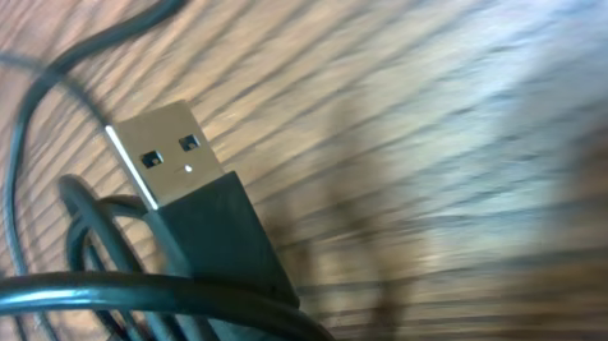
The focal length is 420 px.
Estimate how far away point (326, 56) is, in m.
0.10
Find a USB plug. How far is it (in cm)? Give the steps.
Location: (173, 152)
Edges: (145, 114), (188, 193)
Span in pixels = √((188 - 145)² + (193 - 114)²) = 90 px
Real span ≈ 1.8 cm
Depth = focal length × real span / span in pixels = 420 × 1.8 / 90 = 8.4 cm
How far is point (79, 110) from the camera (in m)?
0.16
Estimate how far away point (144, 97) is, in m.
0.14
